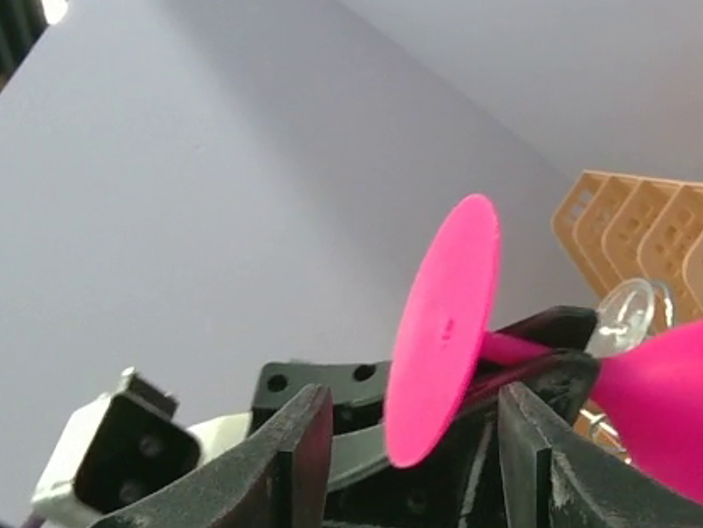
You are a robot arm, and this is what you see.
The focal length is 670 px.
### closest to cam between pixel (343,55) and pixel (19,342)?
Pixel (19,342)

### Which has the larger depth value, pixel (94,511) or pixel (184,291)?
Pixel (184,291)

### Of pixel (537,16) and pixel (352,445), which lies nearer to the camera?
Pixel (352,445)

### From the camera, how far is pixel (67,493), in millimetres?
209 millimetres

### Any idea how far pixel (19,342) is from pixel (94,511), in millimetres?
679 millimetres

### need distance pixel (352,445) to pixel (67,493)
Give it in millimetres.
89 millimetres

